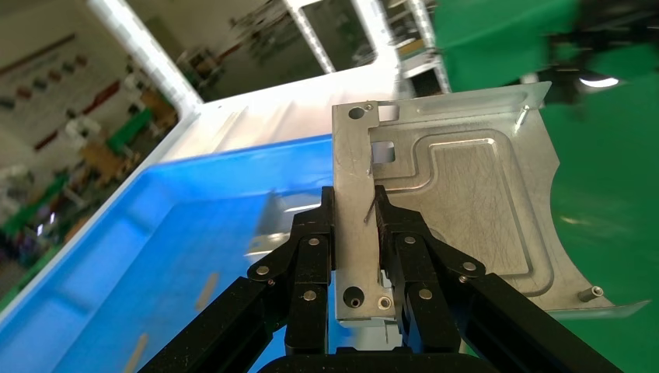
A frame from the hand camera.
Operator: How much farther from the camera is point (17,53) than point (91,270)?
[A] 2.17m
[B] 3.62m
[C] 6.02m
[D] 1.31m
Robot: B
Operator: Point (479,59) — depth?
[A] 1.38m
[B] 0.65m
[C] 0.30m
[D] 0.14m
Robot: A
Operator: Please compare point (35,57) and point (629,103) and say which is nearer to the camera.
[A] point (629,103)
[B] point (35,57)
Robot: A
Operator: From this vantage point, how far off is point (328,150)?
[A] 1.85m
[B] 0.88m
[C] 0.42m
Robot: C
Operator: Guess how far point (301,131) is from the lens.
[A] 0.29m
[B] 1.30m
[C] 0.62m
[D] 2.73m
Robot: C
Operator: I need the actual distance from point (629,103) to point (17,53), not the on-screen one.
[A] 5.69m
[B] 2.76m
[C] 3.97m
[D] 1.93m
Robot: A
Operator: Please determine how far apart point (328,150) and point (91,270) are.
[A] 0.33m
[B] 0.09m
[C] 0.62m
[D] 0.17m
Robot: A
